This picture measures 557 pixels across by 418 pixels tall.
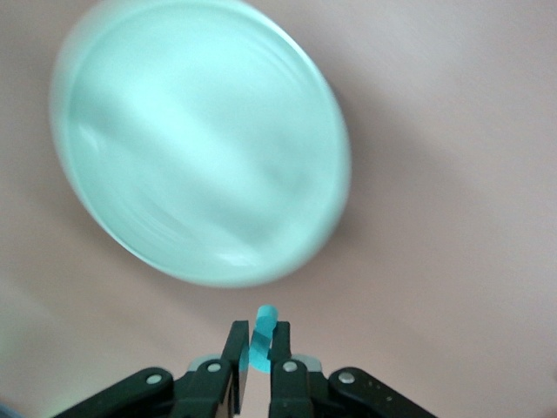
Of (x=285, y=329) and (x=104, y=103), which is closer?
(x=285, y=329)

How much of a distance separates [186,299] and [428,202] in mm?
228

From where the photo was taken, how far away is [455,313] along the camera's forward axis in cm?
28.0

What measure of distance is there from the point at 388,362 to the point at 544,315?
13.3 cm

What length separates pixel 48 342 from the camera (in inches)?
14.92

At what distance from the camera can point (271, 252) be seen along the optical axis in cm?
25.9

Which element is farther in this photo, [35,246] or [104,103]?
[35,246]

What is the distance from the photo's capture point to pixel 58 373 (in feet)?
1.316

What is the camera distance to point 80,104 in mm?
229

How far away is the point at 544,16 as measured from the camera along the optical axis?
0.609ft

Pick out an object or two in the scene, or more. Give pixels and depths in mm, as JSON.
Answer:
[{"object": "green plate", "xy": [130, 114], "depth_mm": 240}]

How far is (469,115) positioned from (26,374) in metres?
0.543

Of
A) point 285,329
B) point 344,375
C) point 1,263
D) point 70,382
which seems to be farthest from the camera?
point 70,382

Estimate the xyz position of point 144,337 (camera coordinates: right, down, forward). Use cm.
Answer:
(-14.2, 13.0, 35.0)

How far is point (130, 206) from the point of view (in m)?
0.270

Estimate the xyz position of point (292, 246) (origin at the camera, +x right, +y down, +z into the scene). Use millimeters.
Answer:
(9, 25, 249)

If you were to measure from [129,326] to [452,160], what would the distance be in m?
0.336

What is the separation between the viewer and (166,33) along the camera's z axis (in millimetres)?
210
